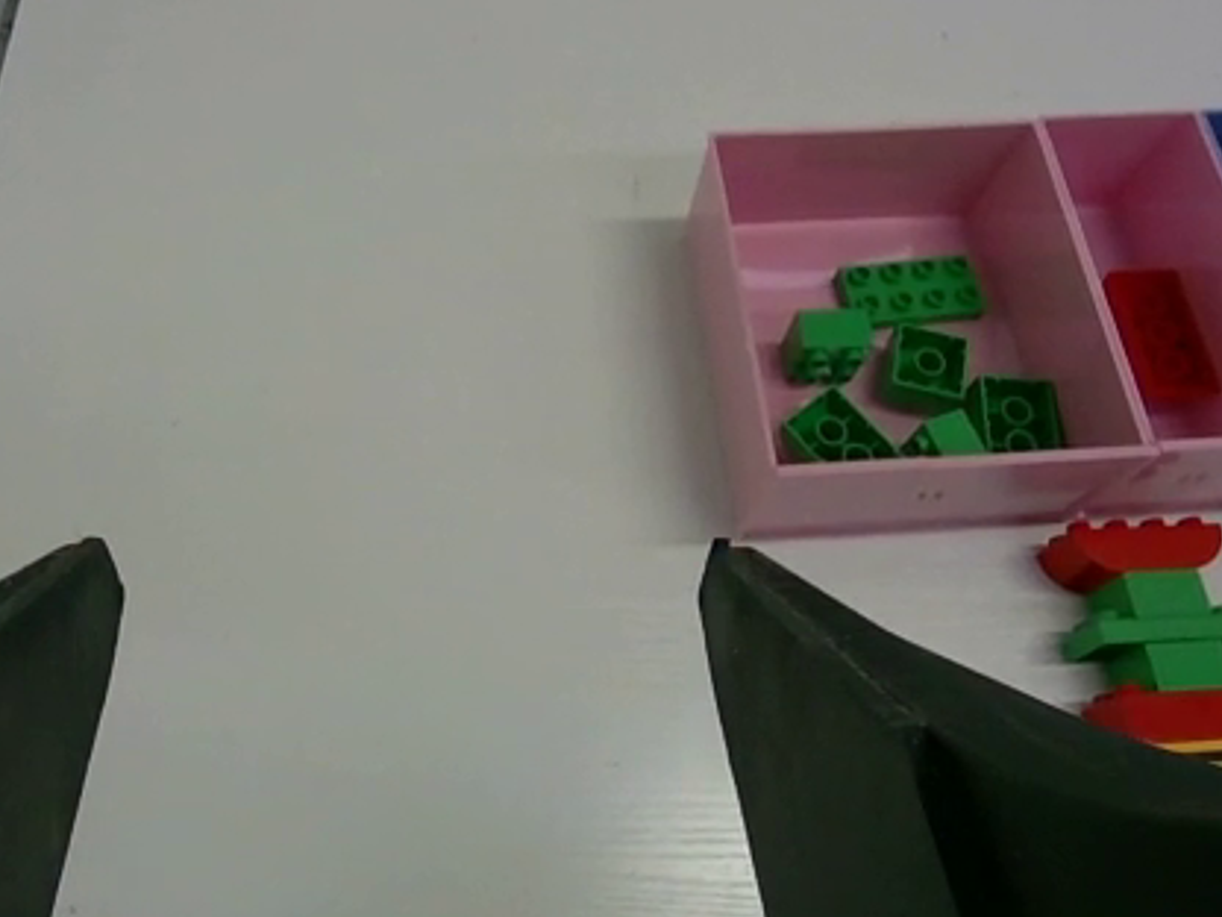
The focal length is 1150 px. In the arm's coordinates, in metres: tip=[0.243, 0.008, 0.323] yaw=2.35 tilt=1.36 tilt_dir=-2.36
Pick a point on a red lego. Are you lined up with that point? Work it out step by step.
Red lego: at (1088, 554)
Spot straight below the gripper: (438, 871)
Error right in the picture ~ 0.264 m
Error up in the picture ~ 0.115 m
Picture right, in the arm's axes = (cos(yaw), sin(yaw)) = (cos(2.35), sin(2.35)) = (-0.703, 0.711)
Picture up, in the arm's axes = (-sin(yaw), cos(yaw)) = (-0.711, -0.703)
Move = error right * picture right + error up * picture up = 0.264 * (-0.703, 0.711) + 0.115 * (-0.711, -0.703) = (-0.267, 0.107) m
New position = tip + move = (0.243, 0.008) + (-0.267, 0.107) = (-0.024, 0.115) m
Length of the move = sqrt((-0.267)**2 + 0.107**2) = 0.288 m
Lined up (within 0.02 m)? 0.288 >= 0.02, so no
